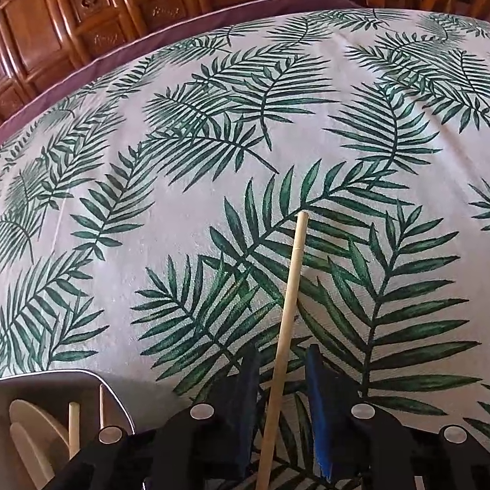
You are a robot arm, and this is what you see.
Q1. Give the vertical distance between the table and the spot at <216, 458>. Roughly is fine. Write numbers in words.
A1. Six centimetres.

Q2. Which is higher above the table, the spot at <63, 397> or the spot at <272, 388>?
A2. The spot at <63, 397>.

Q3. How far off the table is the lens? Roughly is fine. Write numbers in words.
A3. Fourteen centimetres.

